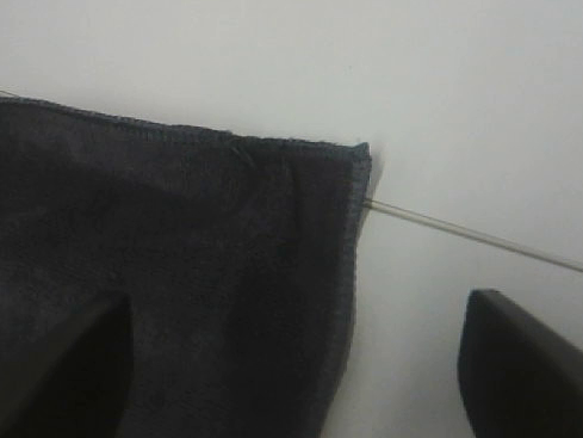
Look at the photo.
**Question:** Find the distance between the point at x=48, y=402 and the camera. Answer in cm.
**Answer:** 8.5

**Question:** Could you estimate how much farther the point at x=556, y=246 is from the camera than the point at x=98, y=399? Answer in cm.
**Answer:** 8.6

**Question:** is the point at x=353, y=164 closer than 9 cm to the camera
**Answer:** nope

**Question:** How far would I have to move to get from the point at x=98, y=399 to the point at x=272, y=265 in a straight line? Answer in cm.
**Answer:** 9.5

**Question:** Looking at this photo, what's the depth of the point at x=385, y=19? Answer in cm.
**Answer:** 22.6

**Question:** Tell me how far into the scene the point at x=272, y=265 sits, measured from the camera. Answer in cm.
**Answer:** 19.5

